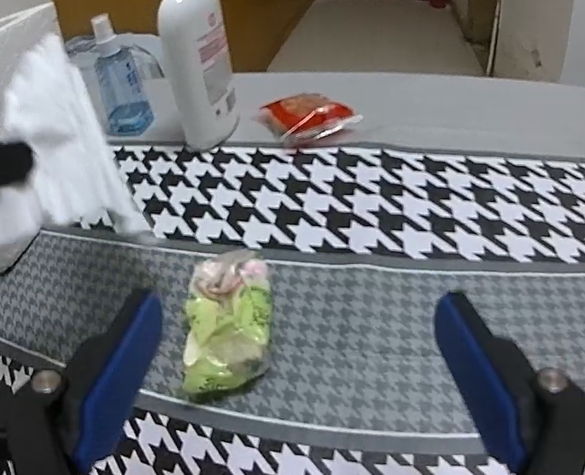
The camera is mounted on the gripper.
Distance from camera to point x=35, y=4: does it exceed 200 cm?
no
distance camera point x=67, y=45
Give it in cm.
137.7 cm
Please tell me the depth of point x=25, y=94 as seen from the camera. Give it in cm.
16.2 cm
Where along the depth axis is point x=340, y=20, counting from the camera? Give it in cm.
284.2 cm
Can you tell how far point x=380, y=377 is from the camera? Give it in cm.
20.4 cm
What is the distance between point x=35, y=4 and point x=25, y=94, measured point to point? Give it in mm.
1563 mm
